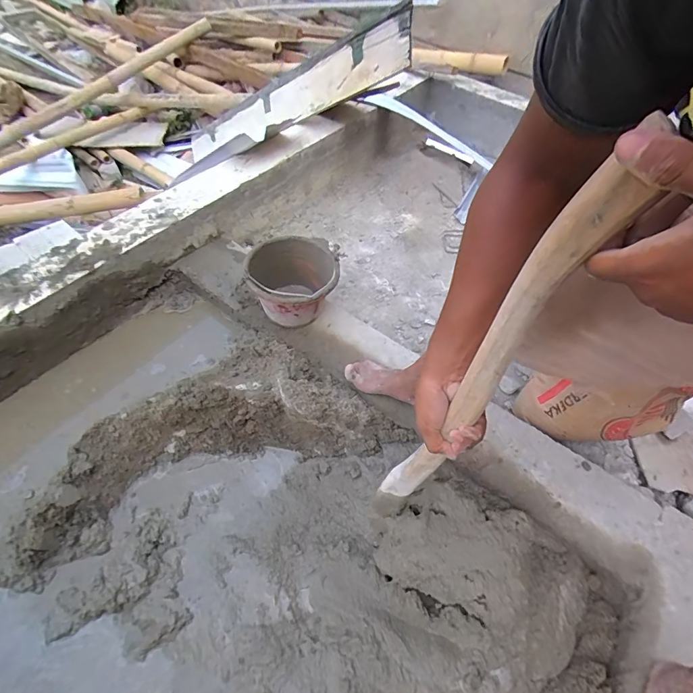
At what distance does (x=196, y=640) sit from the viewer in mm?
735

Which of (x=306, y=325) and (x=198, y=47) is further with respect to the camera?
(x=198, y=47)

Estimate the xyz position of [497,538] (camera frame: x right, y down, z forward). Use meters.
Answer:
(0.246, 0.313, 0.627)

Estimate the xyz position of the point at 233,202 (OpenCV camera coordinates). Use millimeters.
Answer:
(-375, -478, 1278)

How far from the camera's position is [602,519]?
83.9cm

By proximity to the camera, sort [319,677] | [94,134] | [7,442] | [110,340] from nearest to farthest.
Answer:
[319,677] → [7,442] → [110,340] → [94,134]

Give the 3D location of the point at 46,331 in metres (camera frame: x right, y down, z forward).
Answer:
(-0.770, -0.037, 0.991)

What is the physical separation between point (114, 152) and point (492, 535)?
2.632 metres

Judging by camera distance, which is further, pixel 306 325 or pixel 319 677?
pixel 306 325

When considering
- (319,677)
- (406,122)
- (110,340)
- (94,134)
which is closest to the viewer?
(319,677)

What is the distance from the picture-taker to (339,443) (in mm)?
949

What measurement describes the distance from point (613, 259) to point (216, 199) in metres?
1.204

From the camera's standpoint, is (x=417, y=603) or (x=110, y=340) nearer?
(x=417, y=603)

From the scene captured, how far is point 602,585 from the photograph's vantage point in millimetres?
804

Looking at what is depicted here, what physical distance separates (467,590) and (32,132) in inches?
114.99

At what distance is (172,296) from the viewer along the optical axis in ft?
3.986

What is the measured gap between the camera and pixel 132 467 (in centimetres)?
87.7

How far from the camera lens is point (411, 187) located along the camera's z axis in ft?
5.756

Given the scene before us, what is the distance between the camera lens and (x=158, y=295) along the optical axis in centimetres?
120.0

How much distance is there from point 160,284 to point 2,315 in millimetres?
391

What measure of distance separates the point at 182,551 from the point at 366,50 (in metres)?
1.514

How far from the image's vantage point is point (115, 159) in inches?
88.58

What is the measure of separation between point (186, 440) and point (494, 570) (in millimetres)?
700
